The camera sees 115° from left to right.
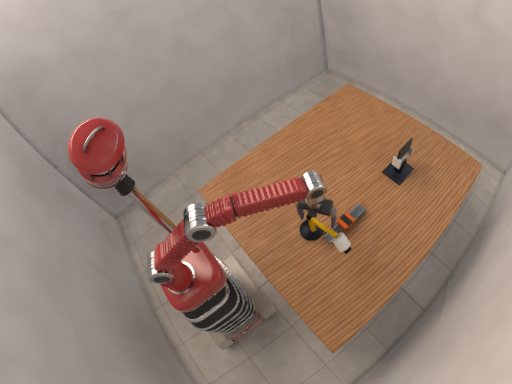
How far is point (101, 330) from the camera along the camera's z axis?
1159 mm

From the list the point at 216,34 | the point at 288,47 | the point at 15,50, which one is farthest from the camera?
the point at 288,47

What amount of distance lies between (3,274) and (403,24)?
3.490 m

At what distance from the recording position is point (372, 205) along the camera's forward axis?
1.211 meters

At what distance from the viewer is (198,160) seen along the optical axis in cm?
286.6

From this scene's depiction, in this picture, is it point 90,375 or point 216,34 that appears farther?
point 216,34

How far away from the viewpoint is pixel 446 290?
1347 millimetres

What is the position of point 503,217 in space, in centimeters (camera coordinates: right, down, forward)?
(164.2, 16.9, 111.4)

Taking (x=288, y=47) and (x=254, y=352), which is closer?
(x=254, y=352)

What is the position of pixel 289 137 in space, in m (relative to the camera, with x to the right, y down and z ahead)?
(0.216, -0.351, 1.605)

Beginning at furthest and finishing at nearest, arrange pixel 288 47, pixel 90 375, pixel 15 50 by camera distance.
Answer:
pixel 288 47 > pixel 15 50 > pixel 90 375

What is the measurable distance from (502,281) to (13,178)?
2698 mm

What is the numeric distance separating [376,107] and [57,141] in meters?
2.637

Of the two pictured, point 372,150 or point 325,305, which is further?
point 372,150

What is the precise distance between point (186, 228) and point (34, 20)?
2009 millimetres

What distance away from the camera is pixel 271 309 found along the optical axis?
1.671 metres

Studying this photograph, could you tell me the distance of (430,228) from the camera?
41.49 inches

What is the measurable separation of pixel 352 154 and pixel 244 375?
1.713 meters

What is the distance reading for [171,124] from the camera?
2463mm

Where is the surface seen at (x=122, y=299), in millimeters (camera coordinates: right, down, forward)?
(-1022, 823, 1646)

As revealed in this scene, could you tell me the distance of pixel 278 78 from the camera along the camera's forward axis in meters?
2.917

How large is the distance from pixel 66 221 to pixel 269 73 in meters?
2.603

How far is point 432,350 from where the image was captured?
2.569 ft
